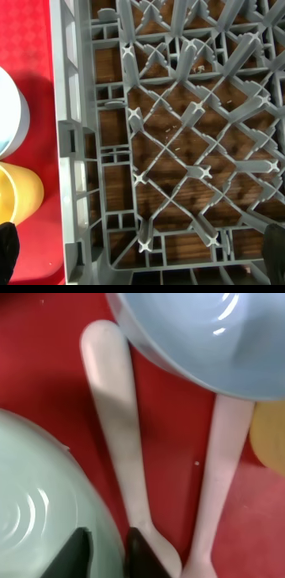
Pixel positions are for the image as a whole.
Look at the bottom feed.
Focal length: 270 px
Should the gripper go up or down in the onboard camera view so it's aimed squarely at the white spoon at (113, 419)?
Head up to aim at the white spoon at (113, 419).
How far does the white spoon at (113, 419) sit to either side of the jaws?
Estimate: 0.003 meters to the right.
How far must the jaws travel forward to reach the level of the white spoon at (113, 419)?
Roughly 0.054 meters.
